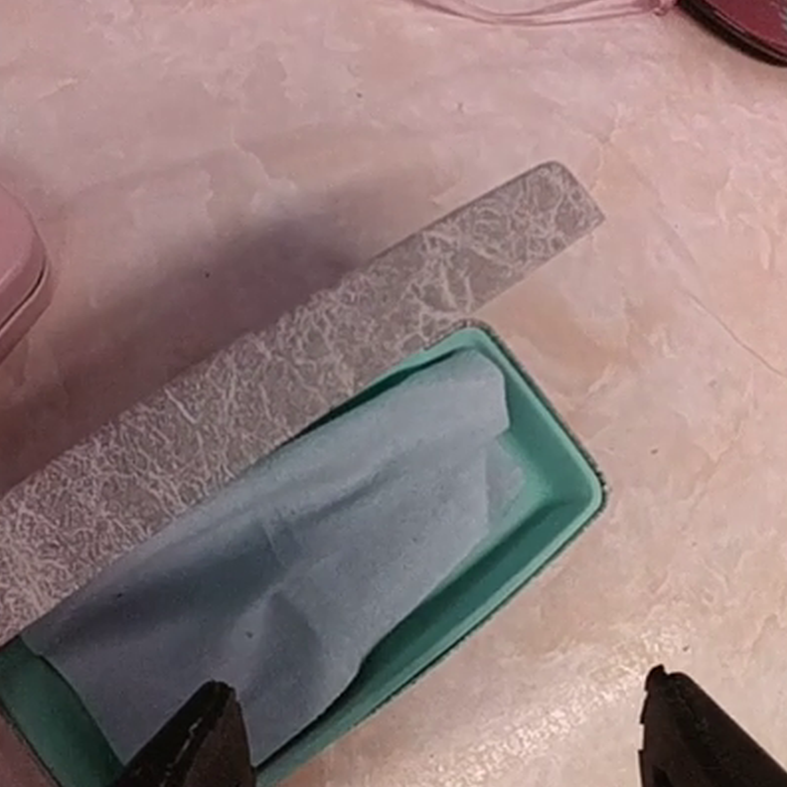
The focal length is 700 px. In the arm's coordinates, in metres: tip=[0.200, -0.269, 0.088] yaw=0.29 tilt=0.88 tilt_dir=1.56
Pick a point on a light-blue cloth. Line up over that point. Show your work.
Light-blue cloth: pixel (265, 595)
Going straight down, the gripper lands at: (342, 680)
Gap right in the image: about -0.019 m
Gap up in the image: about 0.020 m
Image right, in the arm's axes = (cos(yaw), sin(yaw)) = (cos(0.29), sin(0.29)) = (0.958, 0.286)
Image up, in the arm's axes = (-sin(yaw), cos(yaw)) = (-0.286, 0.958)
Move = gap right * image right + gap up * image up = -0.019 * (0.958, 0.286) + 0.020 * (-0.286, 0.958) = (-0.024, 0.014) m
Goal = tip + move = (0.200, -0.269) + (-0.024, 0.014) = (0.176, -0.255) m
Distance to move = sqrt((-0.024)^2 + 0.014^2) = 0.028 m
Lined up already (within 0.02 m)? 0.028 >= 0.02, so no
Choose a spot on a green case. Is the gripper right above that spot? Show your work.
Green case: pixel (561, 495)
Going straight down, the gripper lands at: (342, 680)
Gap right in the image: about 0.061 m
Gap up in the image: about 0.048 m
Image right, in the arm's axes = (cos(yaw), sin(yaw)) = (cos(0.29), sin(0.29)) = (0.958, 0.286)
Image up, in the arm's axes = (-sin(yaw), cos(yaw)) = (-0.286, 0.958)
Move = gap right * image right + gap up * image up = 0.061 * (0.958, 0.286) + 0.048 * (-0.286, 0.958) = (0.045, 0.063) m
Goal = tip + move = (0.200, -0.269) + (0.045, 0.063) = (0.245, -0.206) m
Distance to move = sqrt(0.045^2 + 0.063^2) = 0.077 m
Lined up (within 0.02 m)? 0.077 >= 0.02, so no
